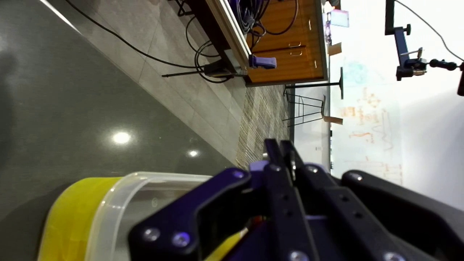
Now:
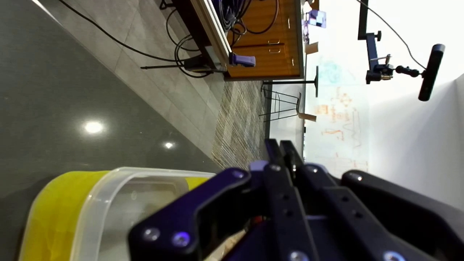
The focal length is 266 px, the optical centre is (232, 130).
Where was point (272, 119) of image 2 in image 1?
[296, 124]
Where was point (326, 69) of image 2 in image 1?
[351, 70]
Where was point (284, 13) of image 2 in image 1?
[304, 15]
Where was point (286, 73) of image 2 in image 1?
[308, 75]
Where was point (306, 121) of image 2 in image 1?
[332, 124]
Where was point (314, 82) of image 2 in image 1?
[339, 83]
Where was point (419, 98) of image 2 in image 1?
[458, 93]
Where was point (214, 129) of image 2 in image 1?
[238, 136]
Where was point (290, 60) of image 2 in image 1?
[313, 62]
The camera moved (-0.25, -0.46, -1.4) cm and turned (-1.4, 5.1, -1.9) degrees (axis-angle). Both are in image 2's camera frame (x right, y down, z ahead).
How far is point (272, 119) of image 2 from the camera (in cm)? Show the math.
In image 1: (296, 124)
Lens distortion: small
Without the rotation = (296, 124) rotated by (1.4, -5.1, 1.9) degrees = (272, 119)
Disparity in x = 272 - 272 = 0 px, too small to triangulate
Estimated depth ~ 545.9 cm
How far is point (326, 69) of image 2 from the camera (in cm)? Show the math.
In image 1: (351, 70)
Lens distortion: small
Without the rotation = (351, 70) rotated by (1.4, -5.1, 1.9) degrees = (326, 69)
Disparity in x = 326 - 326 = 0 px, too small to triangulate
Estimated depth ~ 508.1 cm
